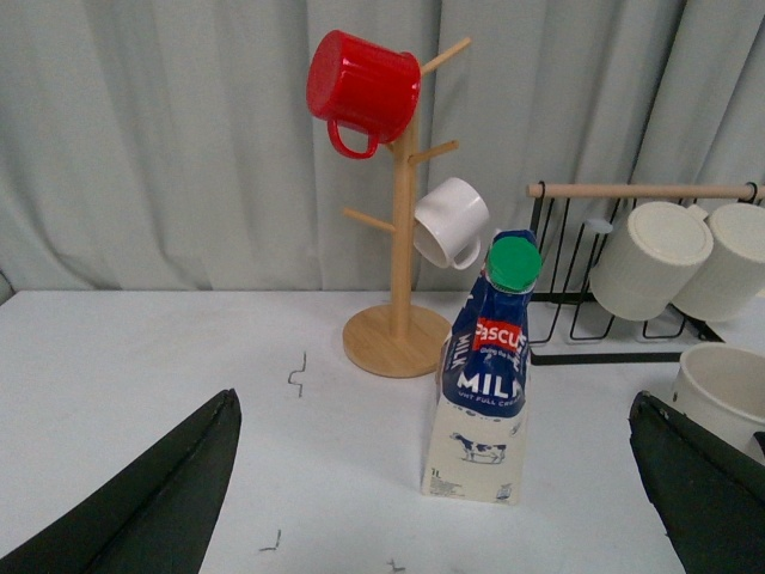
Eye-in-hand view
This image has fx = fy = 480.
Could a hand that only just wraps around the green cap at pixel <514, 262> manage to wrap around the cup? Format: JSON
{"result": "no"}

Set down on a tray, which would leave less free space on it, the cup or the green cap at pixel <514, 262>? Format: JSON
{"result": "the cup"}

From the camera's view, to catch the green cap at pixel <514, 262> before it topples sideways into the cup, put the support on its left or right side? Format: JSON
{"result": "left"}

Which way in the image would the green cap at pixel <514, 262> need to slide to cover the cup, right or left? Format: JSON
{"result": "left"}

